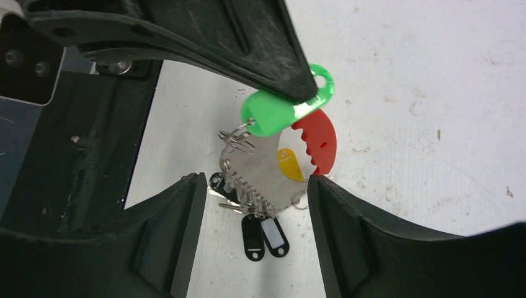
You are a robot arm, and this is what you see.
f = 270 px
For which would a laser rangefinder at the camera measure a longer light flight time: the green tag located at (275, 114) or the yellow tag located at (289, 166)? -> The yellow tag.
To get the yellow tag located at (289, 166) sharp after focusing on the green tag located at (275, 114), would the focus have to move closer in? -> No.
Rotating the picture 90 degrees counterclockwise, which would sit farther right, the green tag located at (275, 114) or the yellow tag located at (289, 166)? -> The yellow tag.
